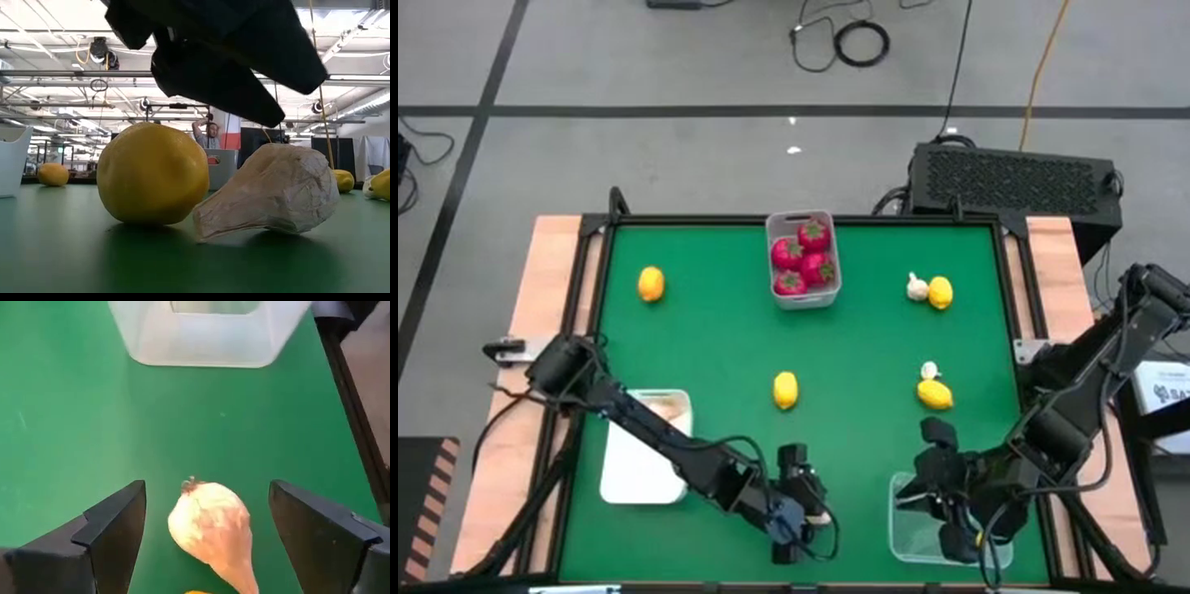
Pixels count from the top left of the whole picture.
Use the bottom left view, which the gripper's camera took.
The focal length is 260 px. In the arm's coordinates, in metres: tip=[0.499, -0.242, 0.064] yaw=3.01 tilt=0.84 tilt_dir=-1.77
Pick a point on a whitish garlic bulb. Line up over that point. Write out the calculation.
Whitish garlic bulb: at (211, 531)
Where the gripper would land: (201, 508)
Offset right in the image ≈ 0.004 m
Offset up in the image ≈ -0.011 m
Image right, in the arm's axes = (cos(yaw), sin(yaw)) = (cos(3.01), sin(3.01)) = (-0.991, 0.131)
Image up, in the arm's axes = (-sin(yaw), cos(yaw)) = (-0.131, -0.991)
Move = offset right * image right + offset up * image up = 0.004 * (-0.991, 0.131) + (-0.011) * (-0.131, -0.991) = (-0.003, 0.011) m
Target = tip + move = (0.499, -0.242) + (-0.003, 0.011) = (0.496, -0.231) m
Length of the move = sqrt((-0.003)^2 + 0.011^2) = 0.011 m
Lined up before moving (within 0.02 m)? 0.011 < 0.02, so yes
